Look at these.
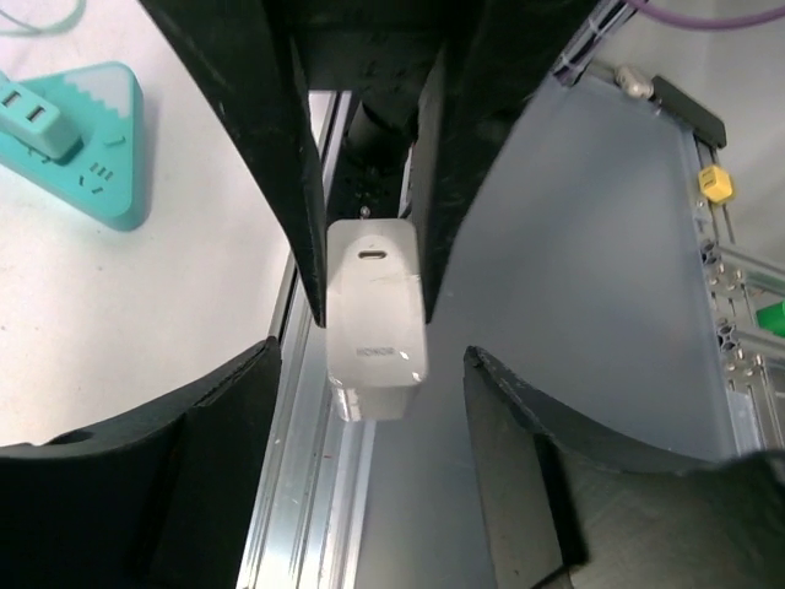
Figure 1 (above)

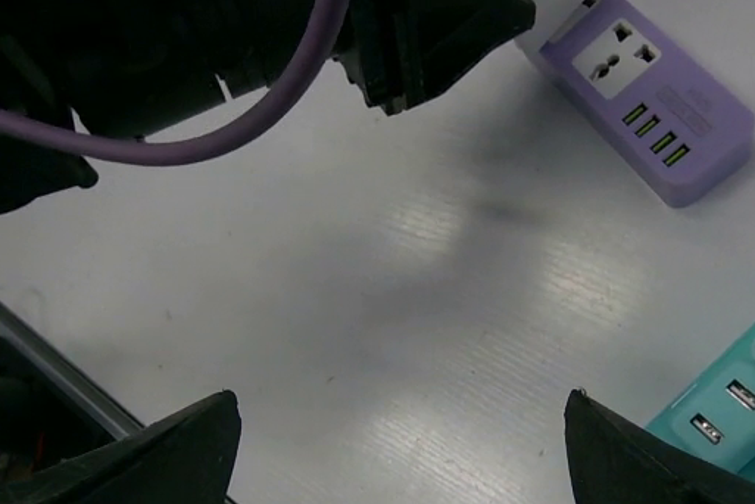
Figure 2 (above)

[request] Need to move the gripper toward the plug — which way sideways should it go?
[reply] Right
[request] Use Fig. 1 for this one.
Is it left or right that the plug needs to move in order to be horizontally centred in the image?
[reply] Right
